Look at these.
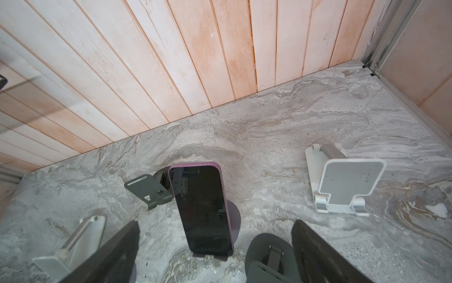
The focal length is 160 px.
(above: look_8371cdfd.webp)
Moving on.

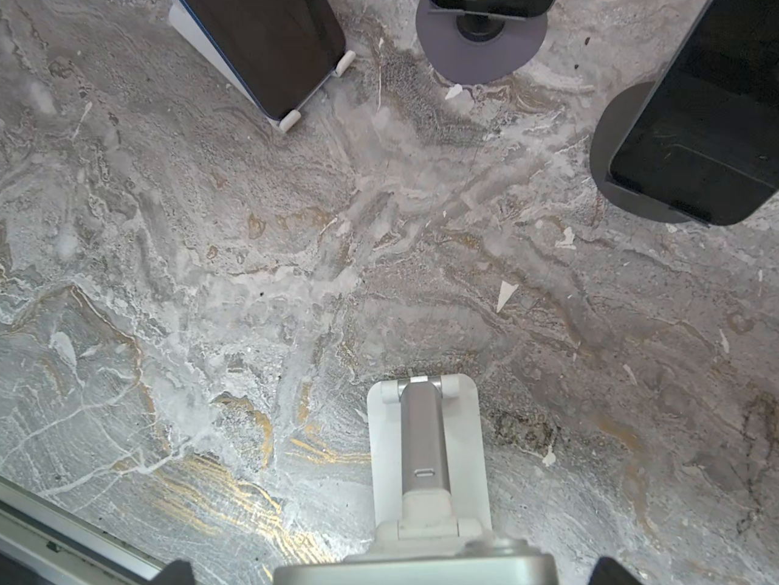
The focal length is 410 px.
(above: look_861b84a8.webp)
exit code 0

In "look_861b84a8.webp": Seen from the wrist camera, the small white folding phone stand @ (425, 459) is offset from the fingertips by 2 cm right.
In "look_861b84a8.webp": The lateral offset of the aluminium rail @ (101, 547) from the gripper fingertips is 18 cm left.
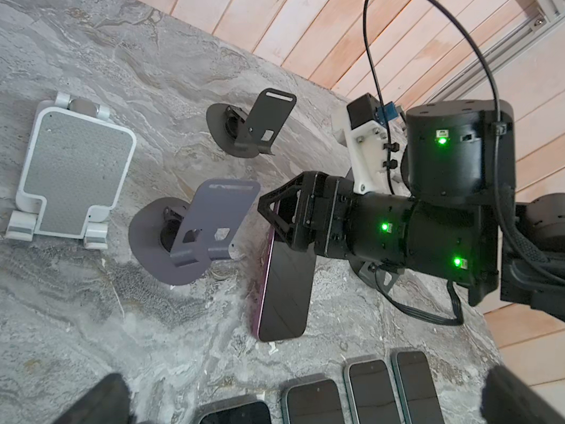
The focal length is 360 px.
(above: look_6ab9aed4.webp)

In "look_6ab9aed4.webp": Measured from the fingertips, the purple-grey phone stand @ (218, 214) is 22 cm away.
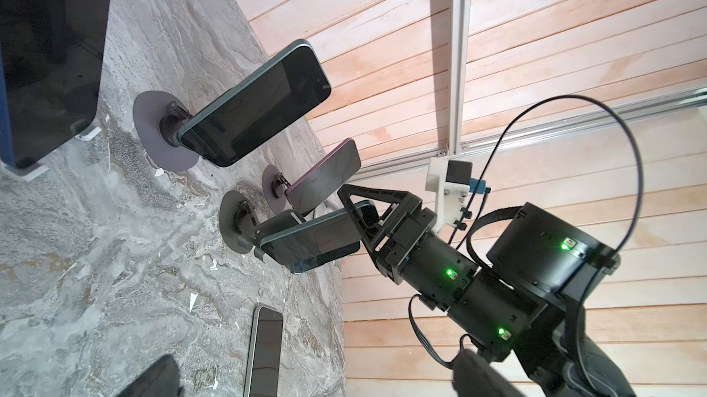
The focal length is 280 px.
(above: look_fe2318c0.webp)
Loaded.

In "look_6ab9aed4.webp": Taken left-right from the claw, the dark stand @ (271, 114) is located 4 cm left.
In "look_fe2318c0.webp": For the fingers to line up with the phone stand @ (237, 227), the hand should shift 10 cm left.
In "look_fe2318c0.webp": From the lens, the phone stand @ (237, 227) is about 39 cm away.
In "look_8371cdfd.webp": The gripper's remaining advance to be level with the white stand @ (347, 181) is 11 cm.
